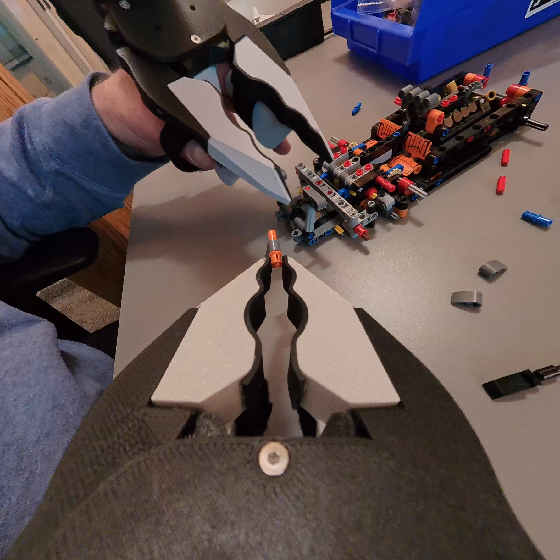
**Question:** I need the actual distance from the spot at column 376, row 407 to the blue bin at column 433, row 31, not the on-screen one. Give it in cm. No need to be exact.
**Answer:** 36

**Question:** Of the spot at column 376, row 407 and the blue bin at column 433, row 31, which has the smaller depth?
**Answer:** spot at column 376, row 407

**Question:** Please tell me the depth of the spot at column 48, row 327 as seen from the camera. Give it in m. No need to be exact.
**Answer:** 0.22

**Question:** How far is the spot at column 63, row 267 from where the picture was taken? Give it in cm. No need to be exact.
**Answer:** 30

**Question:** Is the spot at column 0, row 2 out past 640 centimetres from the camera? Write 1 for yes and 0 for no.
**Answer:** 0

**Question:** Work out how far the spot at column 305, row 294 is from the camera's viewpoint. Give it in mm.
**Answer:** 102

